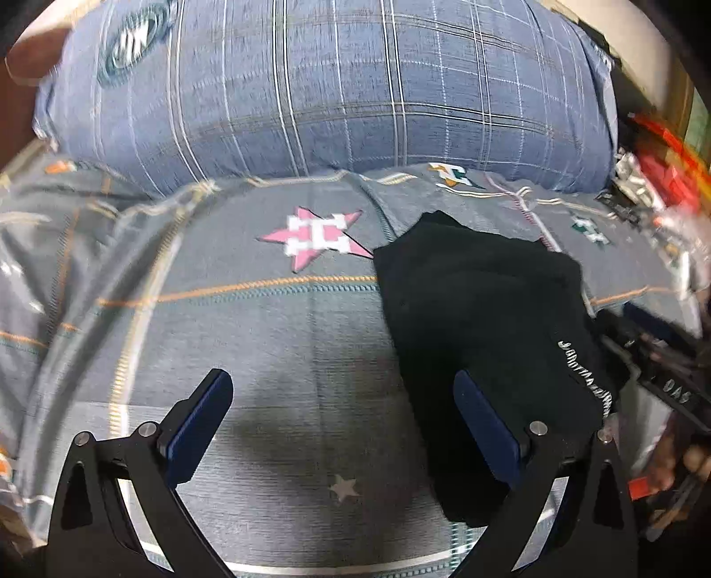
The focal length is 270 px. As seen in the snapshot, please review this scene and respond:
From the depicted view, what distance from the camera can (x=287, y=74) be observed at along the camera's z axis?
0.903 feet

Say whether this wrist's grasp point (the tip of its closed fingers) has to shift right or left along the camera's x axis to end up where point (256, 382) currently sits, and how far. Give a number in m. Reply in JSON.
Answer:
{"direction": "left", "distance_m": 0.055}

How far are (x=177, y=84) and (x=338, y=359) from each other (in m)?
0.410

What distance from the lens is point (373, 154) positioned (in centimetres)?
36.6

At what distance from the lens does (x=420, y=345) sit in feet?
0.495

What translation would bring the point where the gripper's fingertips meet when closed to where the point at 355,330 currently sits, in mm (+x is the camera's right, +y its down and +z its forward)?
(10, -8, 56)

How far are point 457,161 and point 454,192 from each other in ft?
0.387

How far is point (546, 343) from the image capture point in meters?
0.133

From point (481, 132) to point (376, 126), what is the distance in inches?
7.10

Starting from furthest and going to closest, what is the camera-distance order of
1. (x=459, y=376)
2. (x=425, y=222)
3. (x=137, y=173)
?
(x=137, y=173), (x=425, y=222), (x=459, y=376)

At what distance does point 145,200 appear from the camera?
1.072 ft

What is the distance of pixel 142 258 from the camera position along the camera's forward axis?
21.8 centimetres

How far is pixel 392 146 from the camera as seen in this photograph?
0.360m

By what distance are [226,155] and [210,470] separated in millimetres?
372

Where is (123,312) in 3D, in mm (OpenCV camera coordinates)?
(-204, 20, 196)

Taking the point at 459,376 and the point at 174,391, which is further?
the point at 174,391

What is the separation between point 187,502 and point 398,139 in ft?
1.521

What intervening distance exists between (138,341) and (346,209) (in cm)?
23.9

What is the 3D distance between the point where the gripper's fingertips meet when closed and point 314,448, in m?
0.058

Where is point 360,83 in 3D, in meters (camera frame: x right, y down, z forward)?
(0.025, -0.284, 0.295)

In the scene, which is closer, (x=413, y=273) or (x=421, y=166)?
(x=413, y=273)

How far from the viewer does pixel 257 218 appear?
27.3cm

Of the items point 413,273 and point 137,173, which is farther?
point 137,173

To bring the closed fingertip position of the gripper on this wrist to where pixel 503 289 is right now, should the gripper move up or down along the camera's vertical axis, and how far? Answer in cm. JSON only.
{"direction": "up", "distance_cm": 3.6}

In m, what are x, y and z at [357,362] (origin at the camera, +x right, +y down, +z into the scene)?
(0.010, 0.045, 0.171)

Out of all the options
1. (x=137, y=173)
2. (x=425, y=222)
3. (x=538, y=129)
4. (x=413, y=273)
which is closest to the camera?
(x=413, y=273)

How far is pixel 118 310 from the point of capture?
7.60 inches
